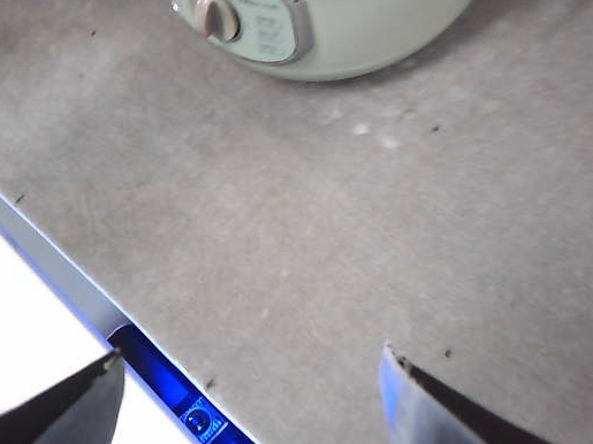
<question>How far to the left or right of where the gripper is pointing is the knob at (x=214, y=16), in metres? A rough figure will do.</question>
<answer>0.03 left</answer>
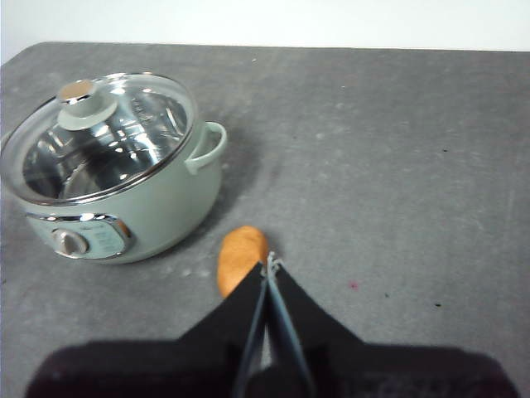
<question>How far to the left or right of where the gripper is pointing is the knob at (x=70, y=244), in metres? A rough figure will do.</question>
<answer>0.22 left</answer>
